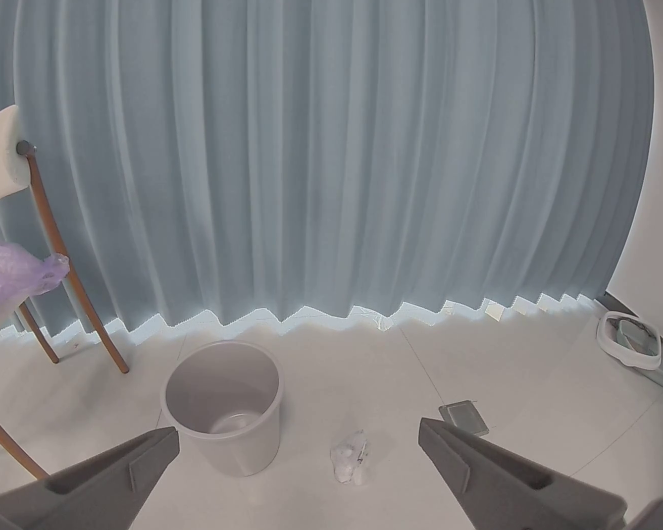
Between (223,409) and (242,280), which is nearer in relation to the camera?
(223,409)

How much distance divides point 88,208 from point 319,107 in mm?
711

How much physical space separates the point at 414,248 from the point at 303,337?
490 mm

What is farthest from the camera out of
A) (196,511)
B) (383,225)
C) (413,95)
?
(383,225)

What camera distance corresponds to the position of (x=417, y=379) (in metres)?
0.708

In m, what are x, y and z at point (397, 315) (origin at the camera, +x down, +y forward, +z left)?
(0.188, 0.986, -0.257)

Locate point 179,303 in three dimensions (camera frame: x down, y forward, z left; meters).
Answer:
(0.124, 0.812, 0.529)

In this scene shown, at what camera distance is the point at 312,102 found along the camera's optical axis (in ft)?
2.178

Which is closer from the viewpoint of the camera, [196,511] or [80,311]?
[196,511]

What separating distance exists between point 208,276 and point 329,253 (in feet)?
1.321

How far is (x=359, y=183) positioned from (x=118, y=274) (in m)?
0.808

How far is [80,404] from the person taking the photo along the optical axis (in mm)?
494

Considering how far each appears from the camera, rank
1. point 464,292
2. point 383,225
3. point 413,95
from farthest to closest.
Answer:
point 464,292, point 383,225, point 413,95

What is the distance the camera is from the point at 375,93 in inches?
26.13

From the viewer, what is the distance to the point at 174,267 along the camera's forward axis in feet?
2.483

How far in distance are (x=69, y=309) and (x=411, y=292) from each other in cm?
133.3

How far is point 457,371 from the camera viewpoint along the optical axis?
0.738 m

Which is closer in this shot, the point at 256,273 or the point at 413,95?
the point at 413,95

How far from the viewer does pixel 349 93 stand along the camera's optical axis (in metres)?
0.623

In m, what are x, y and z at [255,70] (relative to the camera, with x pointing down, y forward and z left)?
(-0.511, 0.587, 0.181)

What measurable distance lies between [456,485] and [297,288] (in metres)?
0.862

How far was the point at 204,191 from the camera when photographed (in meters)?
0.640

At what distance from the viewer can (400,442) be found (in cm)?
52.9
